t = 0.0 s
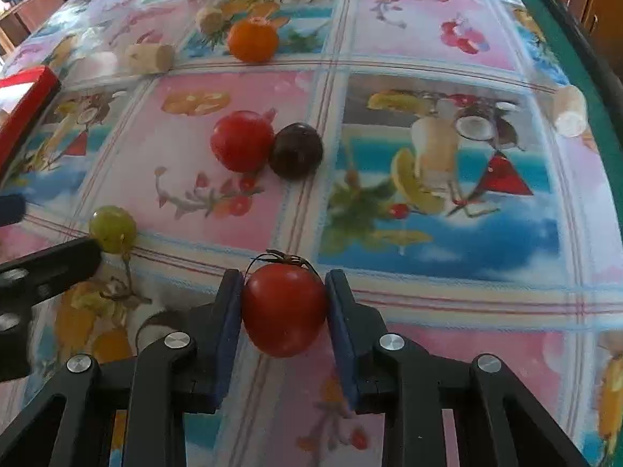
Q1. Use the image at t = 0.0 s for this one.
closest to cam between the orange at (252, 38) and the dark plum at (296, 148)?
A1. The dark plum

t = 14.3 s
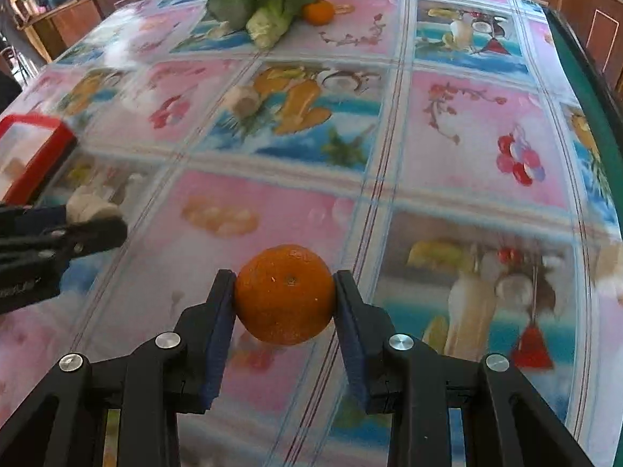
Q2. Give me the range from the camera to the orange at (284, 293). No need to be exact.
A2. 4 inches

